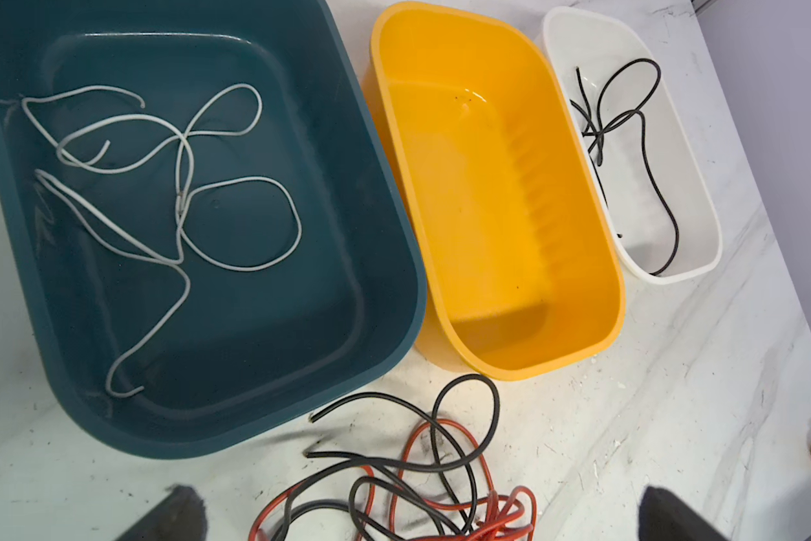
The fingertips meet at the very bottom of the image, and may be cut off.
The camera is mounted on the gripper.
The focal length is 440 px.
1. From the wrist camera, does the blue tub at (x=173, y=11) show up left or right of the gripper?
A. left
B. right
A. left
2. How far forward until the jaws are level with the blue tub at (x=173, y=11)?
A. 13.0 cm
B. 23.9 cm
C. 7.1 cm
B. 23.9 cm
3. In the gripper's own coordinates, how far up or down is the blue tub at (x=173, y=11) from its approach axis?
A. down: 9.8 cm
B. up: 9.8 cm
B. up: 9.8 cm
